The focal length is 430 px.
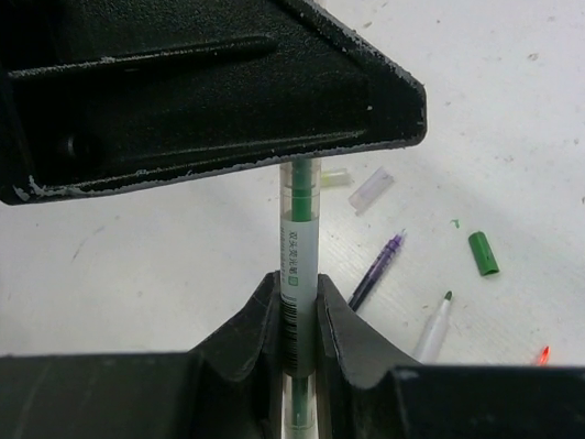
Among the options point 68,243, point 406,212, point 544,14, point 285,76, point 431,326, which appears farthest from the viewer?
point 68,243

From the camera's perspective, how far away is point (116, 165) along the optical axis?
3.49 inches

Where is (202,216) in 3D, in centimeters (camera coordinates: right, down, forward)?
(-8.3, -0.3, 40.4)

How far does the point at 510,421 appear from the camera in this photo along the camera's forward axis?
0.031 m

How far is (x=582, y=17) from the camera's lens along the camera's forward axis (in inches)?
14.45

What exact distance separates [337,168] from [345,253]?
80 mm

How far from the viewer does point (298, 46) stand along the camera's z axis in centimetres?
8.3

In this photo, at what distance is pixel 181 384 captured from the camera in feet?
0.124

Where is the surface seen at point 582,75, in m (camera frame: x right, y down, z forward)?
(0.238, -0.118, 0.344)

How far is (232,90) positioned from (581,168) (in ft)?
1.055

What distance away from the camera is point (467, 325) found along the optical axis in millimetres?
294

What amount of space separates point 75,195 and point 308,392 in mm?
82

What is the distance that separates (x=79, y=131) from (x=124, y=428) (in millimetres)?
72

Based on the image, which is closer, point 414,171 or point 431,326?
point 431,326

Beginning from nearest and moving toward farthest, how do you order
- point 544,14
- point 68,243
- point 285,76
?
point 285,76, point 544,14, point 68,243

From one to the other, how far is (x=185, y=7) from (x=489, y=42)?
0.385 meters

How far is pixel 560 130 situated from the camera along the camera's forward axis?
0.331m

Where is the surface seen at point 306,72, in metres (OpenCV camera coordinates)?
(0.003, -0.029, 0.084)

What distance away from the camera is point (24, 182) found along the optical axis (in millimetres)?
79

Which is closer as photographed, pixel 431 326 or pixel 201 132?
pixel 201 132

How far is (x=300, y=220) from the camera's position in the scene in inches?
4.21

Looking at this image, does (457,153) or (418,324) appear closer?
(418,324)

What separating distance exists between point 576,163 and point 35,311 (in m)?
0.491
